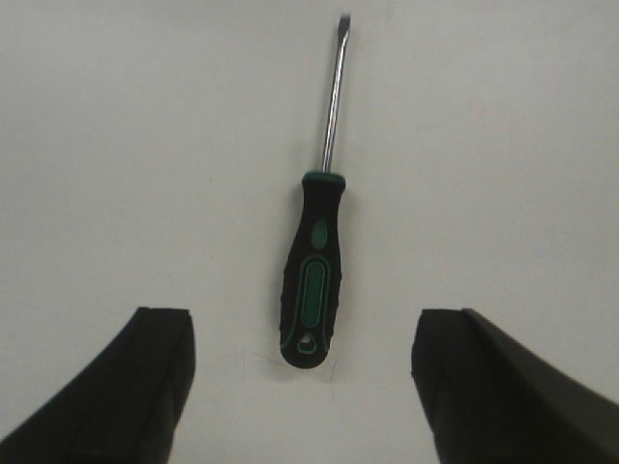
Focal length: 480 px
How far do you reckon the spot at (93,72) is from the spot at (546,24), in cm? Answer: 27.9 cm
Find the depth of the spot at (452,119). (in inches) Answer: 11.5 in
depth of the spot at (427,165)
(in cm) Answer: 29.0 cm
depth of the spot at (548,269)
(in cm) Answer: 28.9 cm
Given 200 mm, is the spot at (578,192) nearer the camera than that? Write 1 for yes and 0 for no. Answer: 0
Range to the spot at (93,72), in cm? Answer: 28.7 cm
